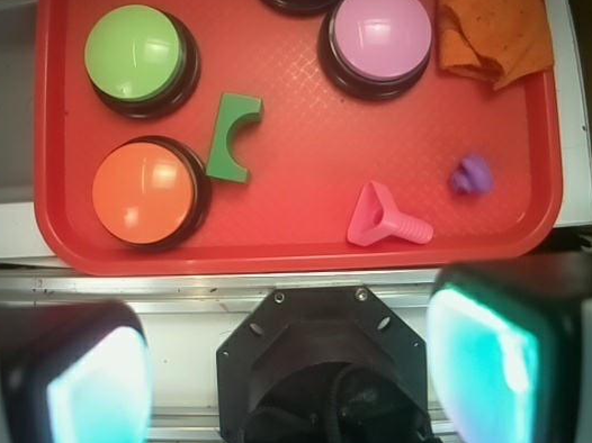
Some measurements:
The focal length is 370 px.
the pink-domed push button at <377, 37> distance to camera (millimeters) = 263
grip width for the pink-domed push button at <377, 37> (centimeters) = 8
